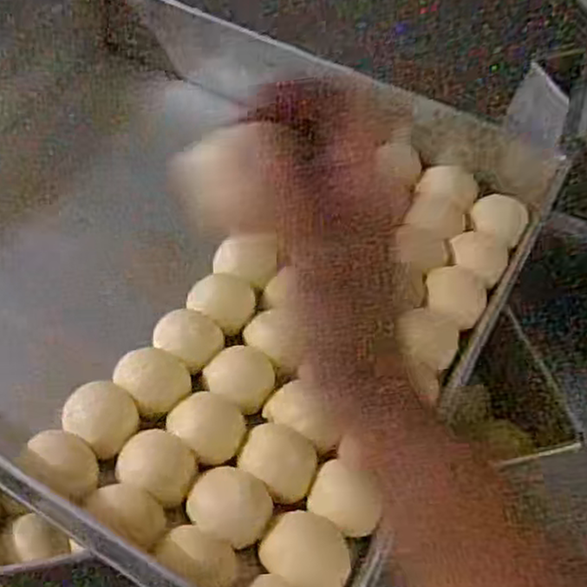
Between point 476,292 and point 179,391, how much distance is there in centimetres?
21.7

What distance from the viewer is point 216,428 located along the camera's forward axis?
0.399 metres

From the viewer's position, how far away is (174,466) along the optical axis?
1.203ft

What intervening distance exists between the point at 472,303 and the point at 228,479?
21.6 cm

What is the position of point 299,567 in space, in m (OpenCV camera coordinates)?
(0.002, 0.143, 0.355)

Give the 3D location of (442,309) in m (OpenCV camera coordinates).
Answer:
(0.095, 0.013, 0.491)

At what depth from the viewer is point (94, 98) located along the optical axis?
608mm

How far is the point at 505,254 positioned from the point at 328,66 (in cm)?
20.6

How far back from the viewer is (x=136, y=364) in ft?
1.367

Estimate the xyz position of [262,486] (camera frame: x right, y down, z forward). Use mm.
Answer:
(-18, 107, 377)

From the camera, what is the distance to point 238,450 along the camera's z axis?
39.6cm

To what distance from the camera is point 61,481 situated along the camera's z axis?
0.352 m

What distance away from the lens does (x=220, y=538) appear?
352 millimetres

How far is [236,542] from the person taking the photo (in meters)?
0.354

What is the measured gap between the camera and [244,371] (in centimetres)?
42.0

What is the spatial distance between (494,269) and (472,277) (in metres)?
0.017

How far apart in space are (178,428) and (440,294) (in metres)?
0.208

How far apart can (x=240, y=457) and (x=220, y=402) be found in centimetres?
3.4
